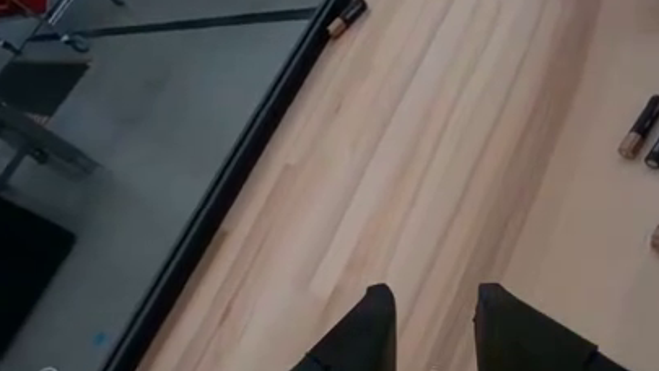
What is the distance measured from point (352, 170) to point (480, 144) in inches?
4.32

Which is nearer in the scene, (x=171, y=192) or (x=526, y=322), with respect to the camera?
(x=526, y=322)

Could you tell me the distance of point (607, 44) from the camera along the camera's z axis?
0.36m

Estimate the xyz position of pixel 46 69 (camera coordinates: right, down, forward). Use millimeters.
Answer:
(-1871, -766, 3720)

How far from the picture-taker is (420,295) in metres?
0.34

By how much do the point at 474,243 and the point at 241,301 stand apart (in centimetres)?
19.4

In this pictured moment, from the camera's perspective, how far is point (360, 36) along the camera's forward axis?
21.05 inches

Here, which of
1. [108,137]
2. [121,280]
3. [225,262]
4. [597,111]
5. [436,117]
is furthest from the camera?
[108,137]

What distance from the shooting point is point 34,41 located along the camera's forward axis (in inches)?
160.65

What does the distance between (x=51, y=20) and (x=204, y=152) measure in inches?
94.90

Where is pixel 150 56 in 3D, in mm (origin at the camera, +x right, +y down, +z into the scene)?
(-962, -697, 3000)

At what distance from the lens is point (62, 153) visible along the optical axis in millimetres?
2606

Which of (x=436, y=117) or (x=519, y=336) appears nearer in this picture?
(x=519, y=336)

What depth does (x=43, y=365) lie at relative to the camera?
1993 mm

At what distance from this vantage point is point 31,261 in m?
2.23

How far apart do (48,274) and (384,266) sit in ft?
7.50

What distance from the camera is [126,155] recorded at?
2.54 meters

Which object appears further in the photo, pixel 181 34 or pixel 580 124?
pixel 181 34

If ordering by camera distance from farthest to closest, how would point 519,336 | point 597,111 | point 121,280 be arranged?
point 121,280 > point 597,111 > point 519,336

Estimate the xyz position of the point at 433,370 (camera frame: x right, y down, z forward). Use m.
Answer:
(0.062, 0.110, 0.303)

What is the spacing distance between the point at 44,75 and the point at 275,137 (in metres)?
3.68

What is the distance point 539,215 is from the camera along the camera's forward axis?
32.1 cm

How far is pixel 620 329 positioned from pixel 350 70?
13.38 inches
